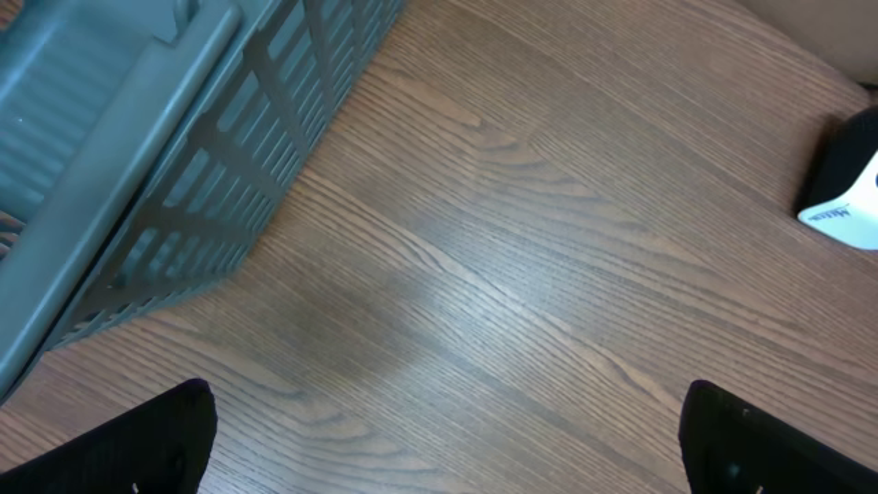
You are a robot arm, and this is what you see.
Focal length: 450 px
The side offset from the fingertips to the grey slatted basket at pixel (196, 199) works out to 104 mm left.
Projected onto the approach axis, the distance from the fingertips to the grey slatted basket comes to 110 mm.
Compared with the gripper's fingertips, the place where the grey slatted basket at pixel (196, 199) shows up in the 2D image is higher.
